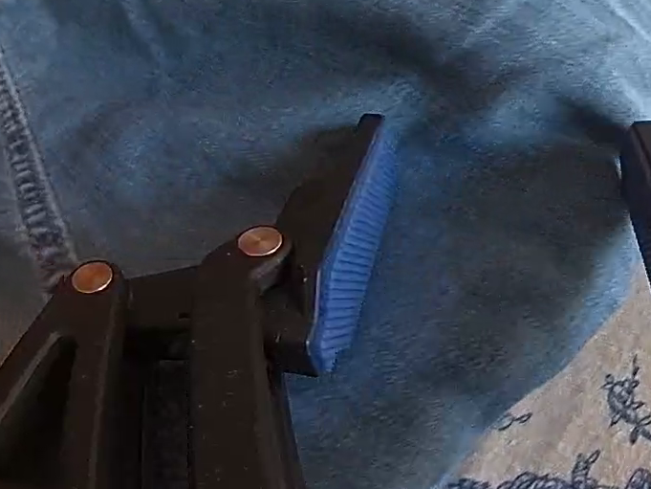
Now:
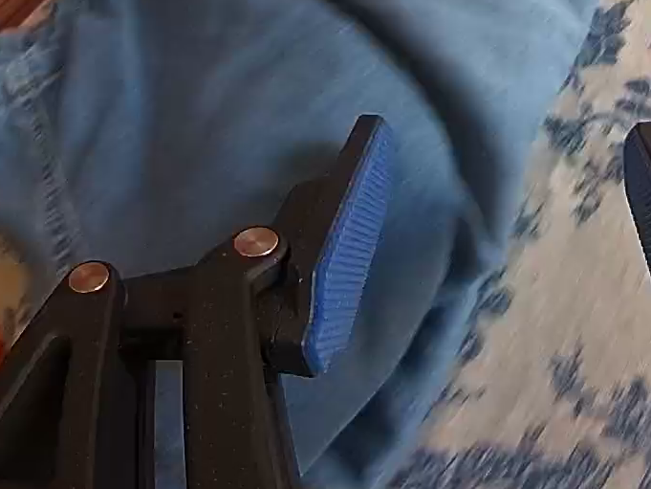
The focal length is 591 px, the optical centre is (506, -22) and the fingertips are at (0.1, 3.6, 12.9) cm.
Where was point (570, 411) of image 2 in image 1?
[627, 435]
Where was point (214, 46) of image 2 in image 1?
out of view
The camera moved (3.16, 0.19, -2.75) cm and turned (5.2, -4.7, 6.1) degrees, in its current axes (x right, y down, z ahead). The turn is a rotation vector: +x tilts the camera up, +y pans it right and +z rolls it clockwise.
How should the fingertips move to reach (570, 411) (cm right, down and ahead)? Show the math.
Same point in image 1: (627, 435)
Lens distortion: too large to triangulate
Depth ≈ 11.9 cm
Right of the camera ≈ 1.6 cm
Down from the camera ≈ 10.9 cm
Offset = (right, down, depth) - fingertips = (1.6, 10.9, 11.9) - (0.1, 3.6, 12.9) = (1.5, 7.3, -1.0) cm
If I closed now, would that point be between the fingertips? no
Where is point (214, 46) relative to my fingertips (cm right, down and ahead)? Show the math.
Same point in image 1: out of view, so can't triangulate
Depth ≈ 15.9 cm
Right of the camera ≈ -8.7 cm
Down from the camera ≈ 2.0 cm
Offset = (right, down, depth) - fingertips = (-8.7, 2.0, 15.9) - (0.1, 3.6, 12.9) = (-8.8, -1.6, 3.0) cm
If I closed now, would that point be between the fingertips? no
